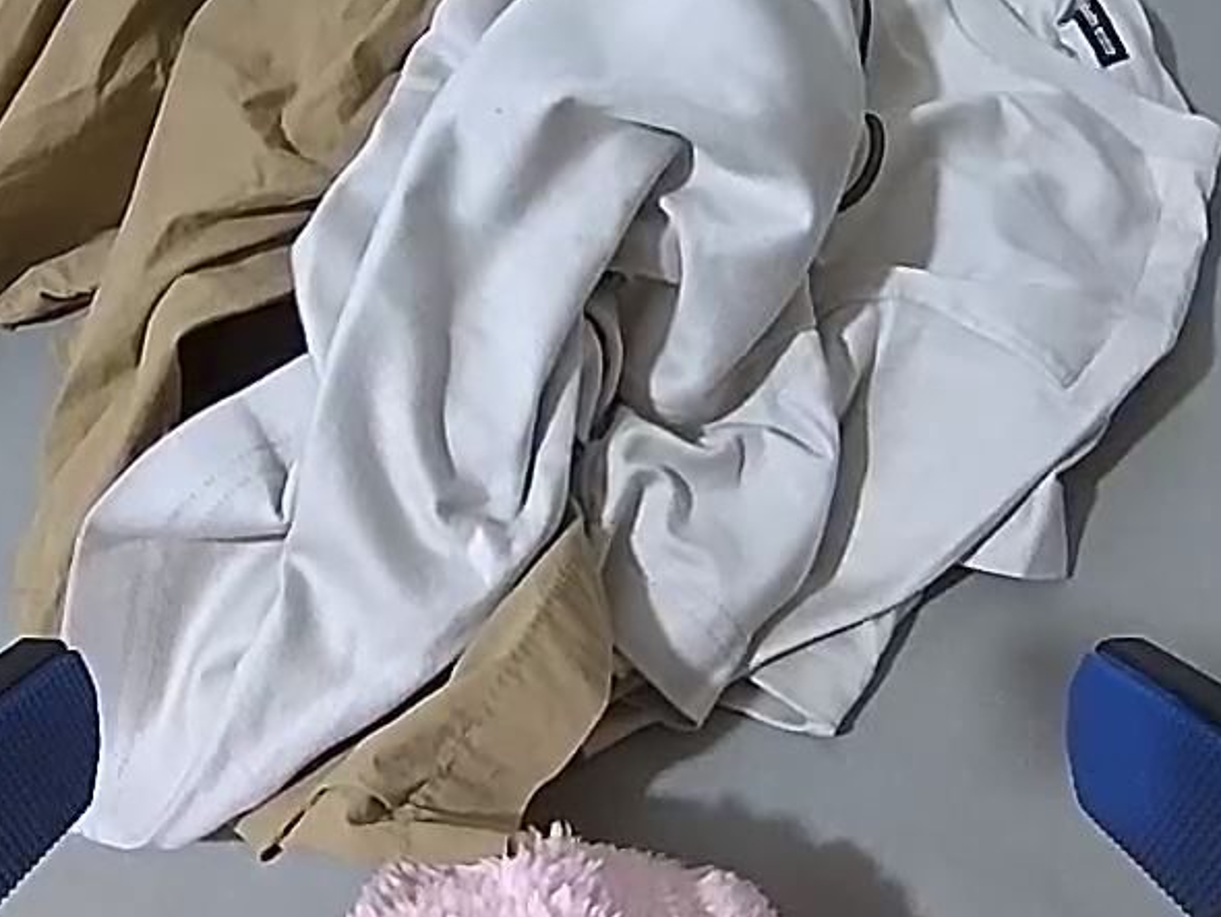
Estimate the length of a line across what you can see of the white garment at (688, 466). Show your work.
True size ≈ 17.0 cm
Opposite edges: (317, 212), (901, 611)
Size in pixels = √((901 - 317)² + (611 - 212)²) = 707 px
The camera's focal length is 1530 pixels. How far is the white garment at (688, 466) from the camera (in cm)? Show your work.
Depth = focal length · true size / size in pixels = 1530 · 17.0 / 707 = 36.8 cm
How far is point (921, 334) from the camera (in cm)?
39.1
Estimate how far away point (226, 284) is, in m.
0.381
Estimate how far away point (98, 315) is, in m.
0.382
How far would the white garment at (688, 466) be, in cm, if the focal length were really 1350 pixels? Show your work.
Depth = focal length · true size / size in pixels = 1350 · 17.0 / 707 = 32.5 cm
